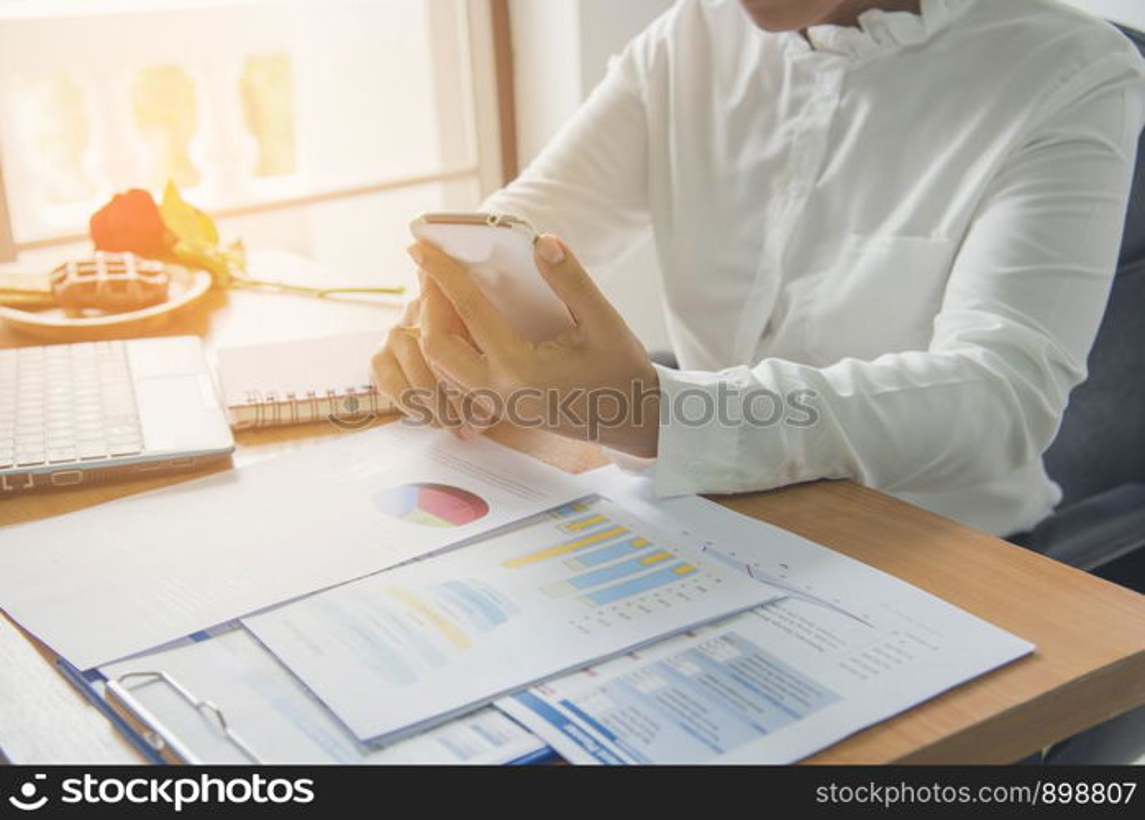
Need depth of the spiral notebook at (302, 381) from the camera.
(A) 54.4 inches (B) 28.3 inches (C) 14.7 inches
(A) 54.4 inches
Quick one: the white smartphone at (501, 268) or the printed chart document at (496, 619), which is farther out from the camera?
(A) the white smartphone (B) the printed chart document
(A) the white smartphone
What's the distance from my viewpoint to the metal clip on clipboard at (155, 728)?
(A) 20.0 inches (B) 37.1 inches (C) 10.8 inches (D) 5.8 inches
(B) 37.1 inches
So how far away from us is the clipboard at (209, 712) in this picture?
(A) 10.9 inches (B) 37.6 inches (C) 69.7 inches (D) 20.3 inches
(B) 37.6 inches
